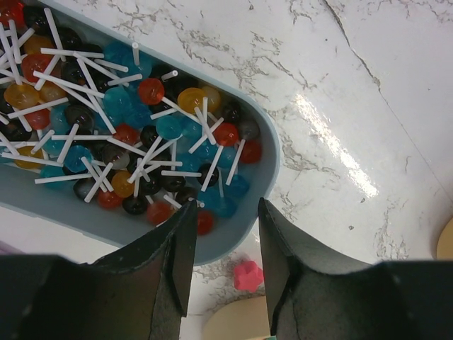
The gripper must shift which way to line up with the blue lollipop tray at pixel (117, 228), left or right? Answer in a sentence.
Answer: The blue lollipop tray at pixel (117, 228) lies to the gripper's left.
